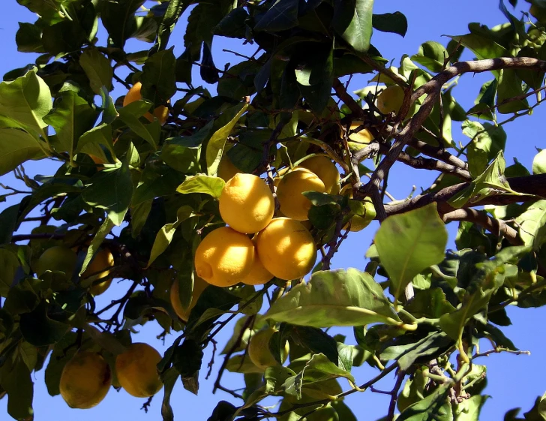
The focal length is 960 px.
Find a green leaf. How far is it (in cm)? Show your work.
Pixel: (334, 302)
Endpoints: (271, 306), (386, 299)
Size in the image = sqrt((386 - 271)^2 + (306 - 299)^2) = 115 px
Actual size: about 10.6 cm
Depth = focal length * actual size / size in the image = 960 * 10.6 / 115 = 88.5 cm
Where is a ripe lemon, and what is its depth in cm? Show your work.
Pixel: (224, 257)
Endpoints: (199, 276), (248, 238)
Size in the image = sqrt((248 - 199)^2 + (276 - 238)^2) = 62 px
Actual size: about 6.6 cm
Depth = focal length * actual size / size in the image = 960 * 6.6 / 62 = 102.2 cm
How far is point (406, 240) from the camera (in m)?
0.860
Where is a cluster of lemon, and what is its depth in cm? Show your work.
Pixel: (99, 375)
Endpoints: (59, 386), (160, 359)
Size in the image = sqrt((160 - 59)^2 + (386 - 359)^2) = 105 px
Actual size: about 15.0 cm
Depth = focal length * actual size / size in the image = 960 * 15.0 / 105 = 137.1 cm
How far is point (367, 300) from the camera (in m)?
0.876
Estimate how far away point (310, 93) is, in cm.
111.2
